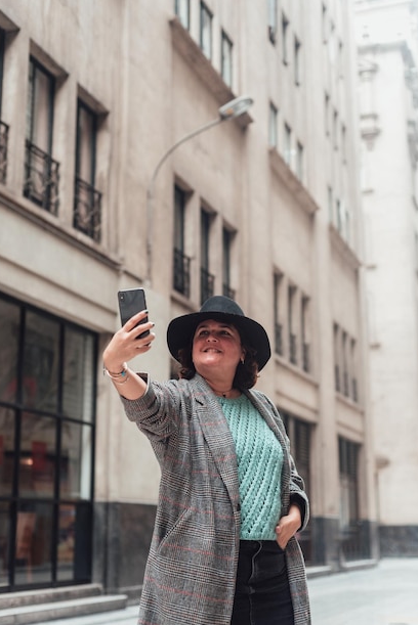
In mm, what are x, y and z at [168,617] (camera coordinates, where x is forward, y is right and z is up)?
(3077, -136, -1027)

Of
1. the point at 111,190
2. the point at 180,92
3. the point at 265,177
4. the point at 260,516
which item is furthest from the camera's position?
the point at 265,177

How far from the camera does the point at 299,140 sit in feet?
88.0

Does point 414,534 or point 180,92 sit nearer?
point 180,92

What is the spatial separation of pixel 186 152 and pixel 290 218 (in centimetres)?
815

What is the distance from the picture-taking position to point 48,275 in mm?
12178

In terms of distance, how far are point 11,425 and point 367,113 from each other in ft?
115

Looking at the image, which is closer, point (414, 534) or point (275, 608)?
point (275, 608)

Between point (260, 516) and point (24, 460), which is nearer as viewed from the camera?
point (260, 516)

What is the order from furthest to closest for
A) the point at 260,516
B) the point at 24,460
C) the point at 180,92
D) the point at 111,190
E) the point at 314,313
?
the point at 314,313 → the point at 180,92 → the point at 111,190 → the point at 24,460 → the point at 260,516

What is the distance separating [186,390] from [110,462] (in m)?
10.3

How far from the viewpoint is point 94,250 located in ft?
43.6

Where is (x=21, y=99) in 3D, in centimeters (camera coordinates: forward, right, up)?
(1195, -246, 279)

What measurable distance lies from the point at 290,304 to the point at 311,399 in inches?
107

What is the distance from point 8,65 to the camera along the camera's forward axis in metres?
12.0

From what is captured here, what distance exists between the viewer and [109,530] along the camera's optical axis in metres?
13.2

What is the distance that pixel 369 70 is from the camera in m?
44.0

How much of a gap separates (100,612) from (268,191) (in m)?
12.9

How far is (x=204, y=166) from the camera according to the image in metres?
18.4

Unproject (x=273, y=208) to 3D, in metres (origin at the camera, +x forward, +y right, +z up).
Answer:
(23.56, 1.65, 2.69)

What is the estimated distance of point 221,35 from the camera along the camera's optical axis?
2064cm

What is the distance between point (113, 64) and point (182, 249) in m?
4.03

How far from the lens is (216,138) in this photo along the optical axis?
63.2ft
